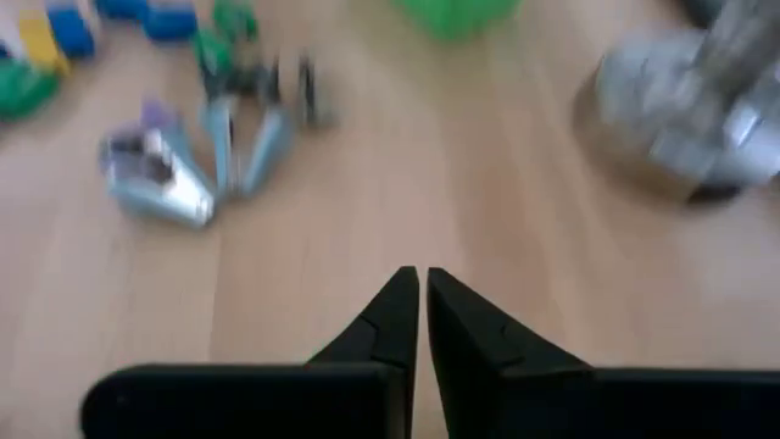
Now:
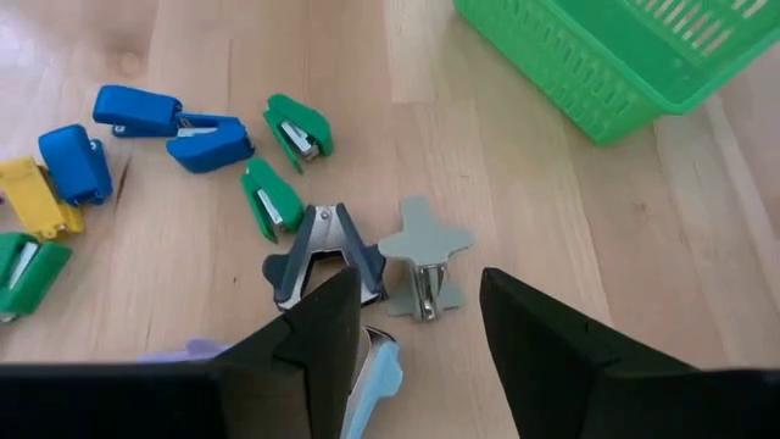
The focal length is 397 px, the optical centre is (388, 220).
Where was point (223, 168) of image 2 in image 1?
[179, 45]
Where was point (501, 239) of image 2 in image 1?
[369, 90]
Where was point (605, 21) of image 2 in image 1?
out of view
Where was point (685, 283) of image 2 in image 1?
[492, 117]
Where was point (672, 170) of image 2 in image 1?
[490, 58]
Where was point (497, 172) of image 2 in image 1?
[371, 55]
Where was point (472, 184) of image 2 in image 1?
[353, 61]
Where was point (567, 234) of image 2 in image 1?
[415, 89]
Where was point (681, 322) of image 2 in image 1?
[487, 137]
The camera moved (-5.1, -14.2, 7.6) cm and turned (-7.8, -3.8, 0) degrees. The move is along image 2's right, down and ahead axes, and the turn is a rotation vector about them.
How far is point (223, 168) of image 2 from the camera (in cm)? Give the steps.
Match in image 1: (179, 45)
Lens distortion: small
Without the rotation = (179, 45) rotated by (7.8, 3.8, 0) degrees = (198, -17)
Shift in y = -17 - 168 = -185 px
Pixels from centre = -17 - 220 = -237 px
Depth = (focal length * move down - pixels from centre * move ahead) / shift = (397 * (-14.2) - (-237) * 7.6) / (-185) = (-5637.4 - (-1801.2)) / (-185) = -3836.2 / (-185) = 20.7 cm
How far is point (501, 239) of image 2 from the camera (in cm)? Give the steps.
Match in image 1: (369, 90)
Lens distortion: small
Without the rotation = (369, 90) rotated by (7.8, 3.8, 0) degrees = (395, 27)
Shift in y = 27 - 239 = -212 px
Pixels from centre = 27 - 220 = -193 px
Depth = (focal length * move down - pixels from centre * move ahead) / shift = (397 * (-14.2) - (-193) * 7.6) / (-212) = (-5637.4 - (-1466.8)) / (-212) = -4170.6 / (-212) = 19.7 cm
